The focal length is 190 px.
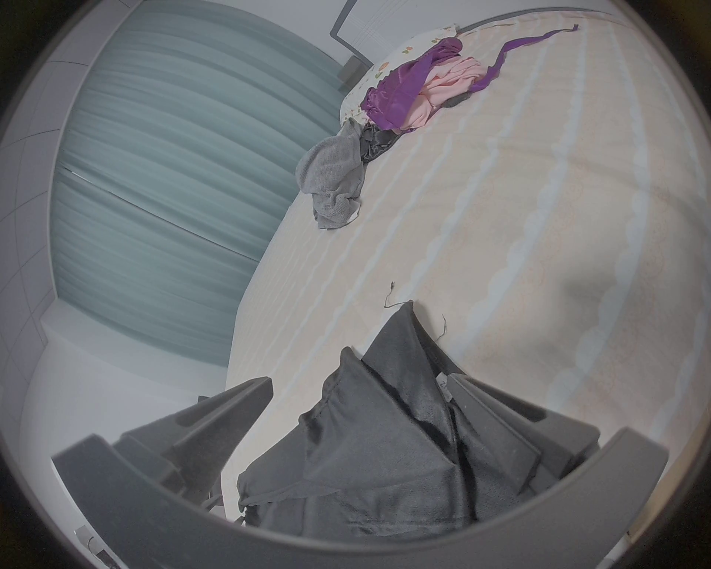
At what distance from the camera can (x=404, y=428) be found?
0.128m

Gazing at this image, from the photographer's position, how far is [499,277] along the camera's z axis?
0.414 feet

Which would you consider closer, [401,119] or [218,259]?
[401,119]

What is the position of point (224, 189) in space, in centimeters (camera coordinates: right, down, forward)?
(-94.8, -69.3, 113.5)

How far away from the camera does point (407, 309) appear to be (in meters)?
0.174

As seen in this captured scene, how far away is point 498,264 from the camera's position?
0.426ft

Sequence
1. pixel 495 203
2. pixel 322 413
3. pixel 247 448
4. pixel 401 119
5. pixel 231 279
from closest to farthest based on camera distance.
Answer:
pixel 495 203 < pixel 322 413 < pixel 401 119 < pixel 247 448 < pixel 231 279

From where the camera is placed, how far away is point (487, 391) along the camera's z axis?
0.065m

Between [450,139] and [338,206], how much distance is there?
21.1 cm

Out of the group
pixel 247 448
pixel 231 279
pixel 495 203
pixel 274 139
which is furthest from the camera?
pixel 231 279

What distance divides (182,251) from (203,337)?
105.9 cm

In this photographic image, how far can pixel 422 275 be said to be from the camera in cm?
18.7

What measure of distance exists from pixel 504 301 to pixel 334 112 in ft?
5.542

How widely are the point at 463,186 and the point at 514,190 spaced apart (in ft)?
0.191

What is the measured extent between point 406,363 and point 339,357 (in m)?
0.106

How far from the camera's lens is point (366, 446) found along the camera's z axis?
0.147 meters

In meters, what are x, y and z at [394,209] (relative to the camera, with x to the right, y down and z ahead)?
(0.057, -0.107, 0.260)

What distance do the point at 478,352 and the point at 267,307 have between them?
2.040ft

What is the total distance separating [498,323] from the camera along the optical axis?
117 millimetres

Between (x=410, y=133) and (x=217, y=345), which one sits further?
(x=217, y=345)

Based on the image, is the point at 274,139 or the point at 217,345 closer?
the point at 274,139

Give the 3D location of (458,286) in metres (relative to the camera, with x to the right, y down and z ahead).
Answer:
(0.089, 0.001, 0.153)

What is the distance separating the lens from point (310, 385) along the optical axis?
26.1 centimetres
